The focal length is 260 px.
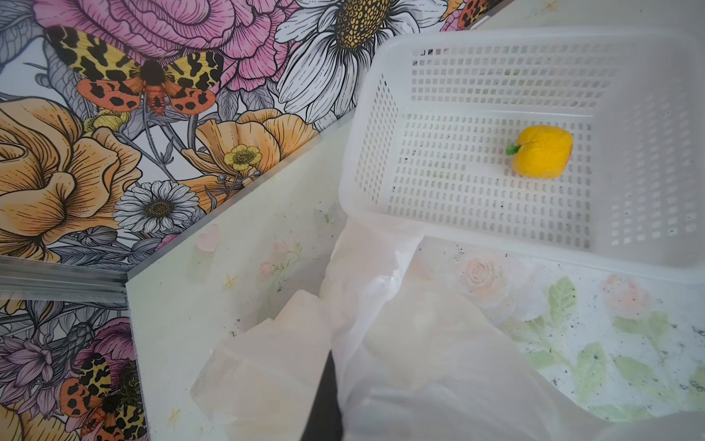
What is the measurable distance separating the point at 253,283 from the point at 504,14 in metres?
0.621

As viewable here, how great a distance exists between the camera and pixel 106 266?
482 millimetres

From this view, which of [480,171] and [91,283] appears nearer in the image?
[480,171]

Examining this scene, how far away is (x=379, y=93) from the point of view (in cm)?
37.5

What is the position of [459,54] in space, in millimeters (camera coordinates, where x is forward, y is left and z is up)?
(355, -145, 212)

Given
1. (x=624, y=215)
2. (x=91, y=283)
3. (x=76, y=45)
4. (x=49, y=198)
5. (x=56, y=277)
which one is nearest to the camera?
(x=76, y=45)

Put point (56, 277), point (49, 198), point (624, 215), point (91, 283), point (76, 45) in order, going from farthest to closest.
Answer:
point (91, 283), point (56, 277), point (49, 198), point (624, 215), point (76, 45)

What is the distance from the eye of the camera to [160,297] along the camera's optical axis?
1.513 feet

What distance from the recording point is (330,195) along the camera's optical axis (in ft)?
1.449

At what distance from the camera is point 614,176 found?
32.8cm

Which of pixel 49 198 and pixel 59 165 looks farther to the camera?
pixel 49 198

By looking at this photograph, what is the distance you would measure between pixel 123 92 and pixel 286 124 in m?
0.220

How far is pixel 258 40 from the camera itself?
32.7 centimetres

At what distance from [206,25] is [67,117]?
0.186 m

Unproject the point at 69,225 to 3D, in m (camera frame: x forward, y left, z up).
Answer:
(0.382, 0.432, -0.008)

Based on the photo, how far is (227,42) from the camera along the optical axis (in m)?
0.310

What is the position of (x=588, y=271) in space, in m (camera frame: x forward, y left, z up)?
(0.329, -0.290, -0.058)

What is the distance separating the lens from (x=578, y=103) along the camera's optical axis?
1.212 ft

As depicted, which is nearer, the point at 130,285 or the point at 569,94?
the point at 569,94

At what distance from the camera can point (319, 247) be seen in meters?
0.419

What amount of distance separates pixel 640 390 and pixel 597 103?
0.325 m

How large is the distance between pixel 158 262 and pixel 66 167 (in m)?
0.216

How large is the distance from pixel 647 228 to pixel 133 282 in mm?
762
